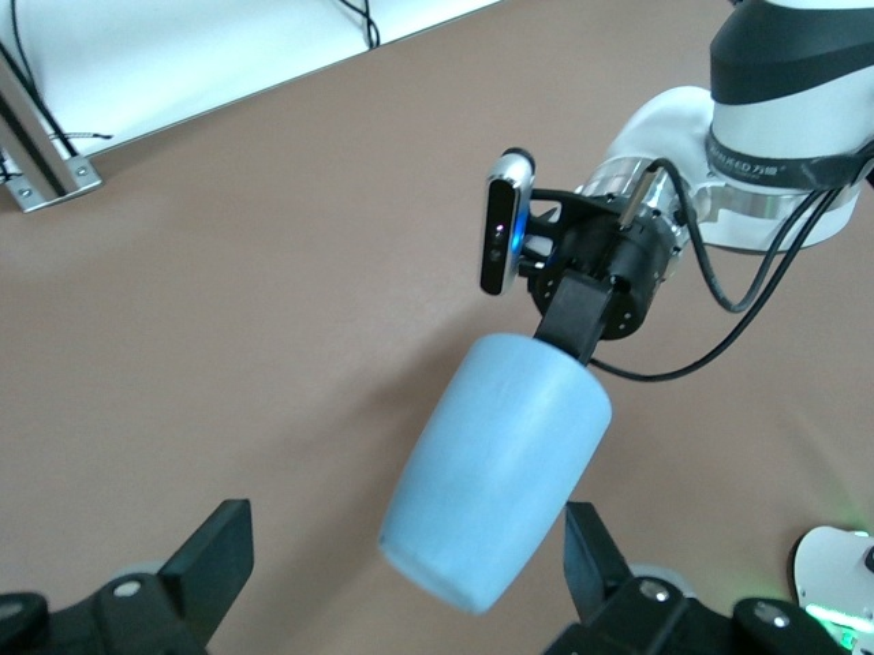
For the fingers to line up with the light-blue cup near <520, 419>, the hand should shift 3.8 centimeters right.
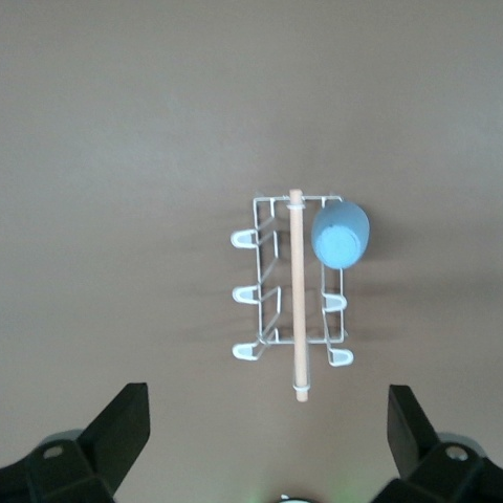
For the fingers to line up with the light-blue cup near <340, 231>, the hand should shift 6.3 centimeters right.
